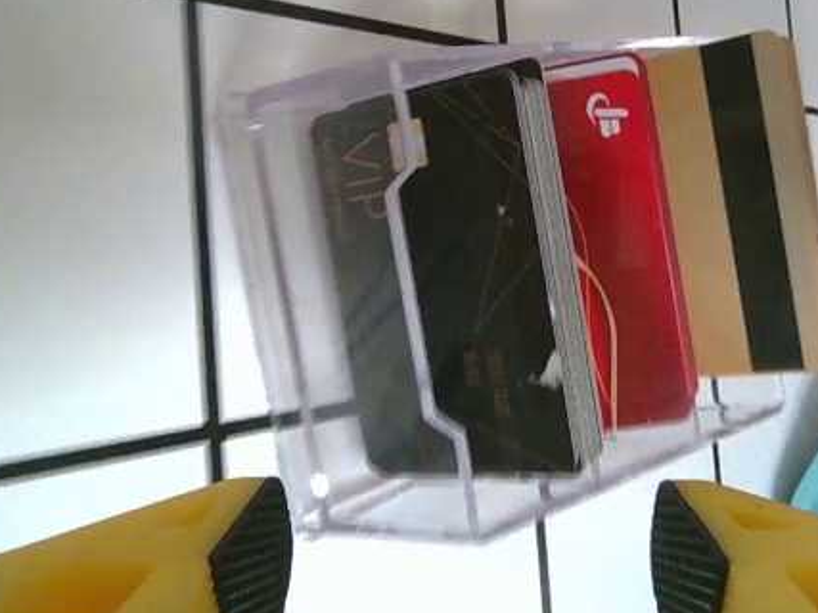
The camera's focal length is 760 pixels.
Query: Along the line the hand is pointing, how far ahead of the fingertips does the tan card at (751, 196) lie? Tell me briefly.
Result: I'd say 0.106 metres.
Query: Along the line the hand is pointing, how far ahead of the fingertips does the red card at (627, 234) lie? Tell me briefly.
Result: I'd say 0.093 metres.
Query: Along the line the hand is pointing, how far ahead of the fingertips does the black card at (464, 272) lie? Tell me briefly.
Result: I'd say 0.077 metres.
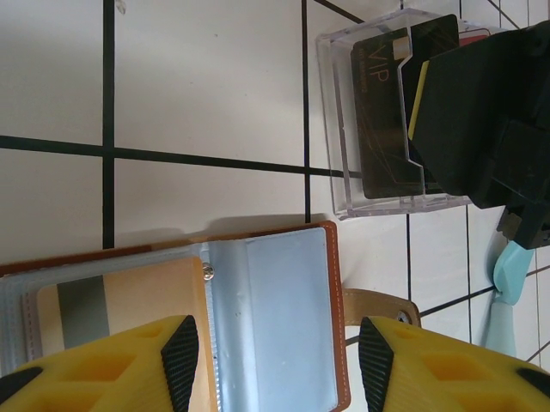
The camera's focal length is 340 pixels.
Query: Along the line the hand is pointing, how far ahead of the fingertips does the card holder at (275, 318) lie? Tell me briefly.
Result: I'd say 0.050 metres.
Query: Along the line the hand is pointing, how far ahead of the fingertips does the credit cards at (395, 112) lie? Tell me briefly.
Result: I'd say 0.120 metres.
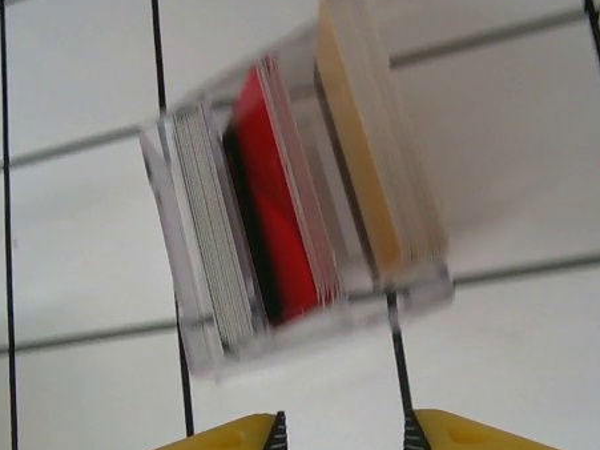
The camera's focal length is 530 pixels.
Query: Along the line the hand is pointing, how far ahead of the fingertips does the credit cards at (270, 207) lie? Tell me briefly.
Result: I'd say 0.100 metres.
